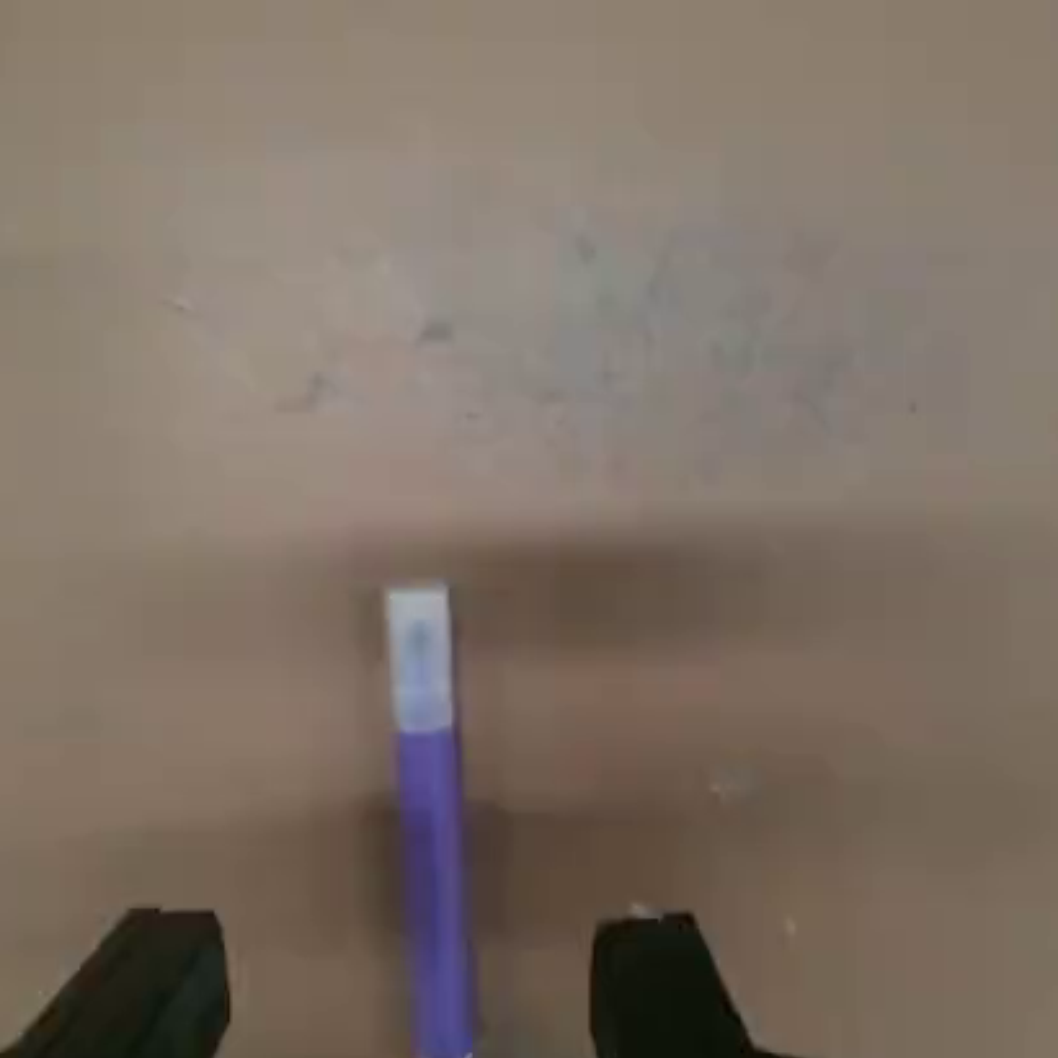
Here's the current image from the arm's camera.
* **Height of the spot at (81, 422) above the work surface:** 0.0 in
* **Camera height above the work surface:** 9.9 in
